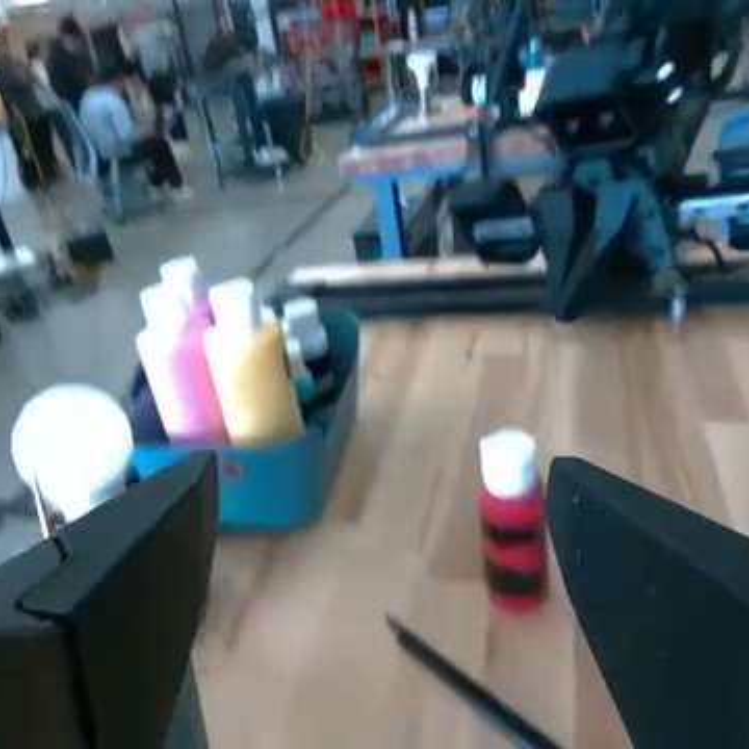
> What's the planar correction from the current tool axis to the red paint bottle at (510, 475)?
Right 7.7 cm, down 9.8 cm.
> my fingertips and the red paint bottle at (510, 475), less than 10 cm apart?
No.
